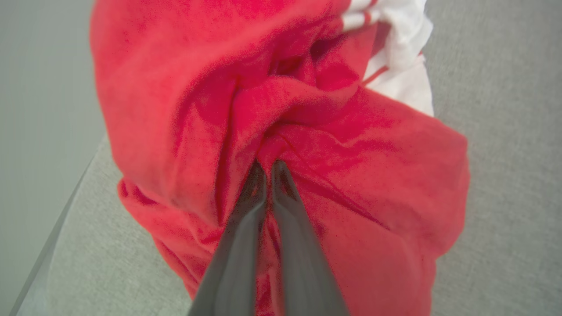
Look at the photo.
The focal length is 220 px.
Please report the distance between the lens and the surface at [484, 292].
12.7 cm
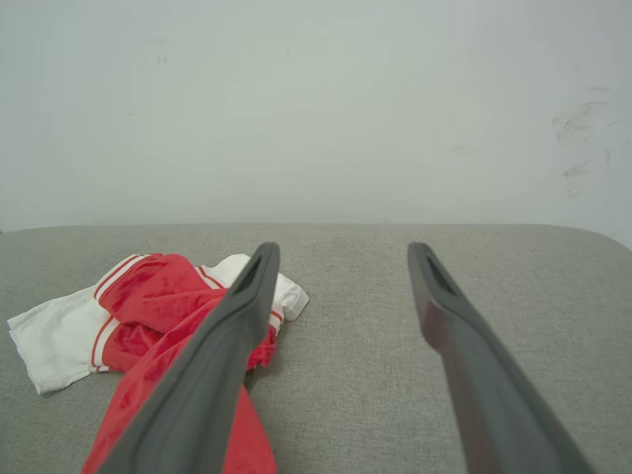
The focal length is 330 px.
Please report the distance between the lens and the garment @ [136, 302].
31.9 cm
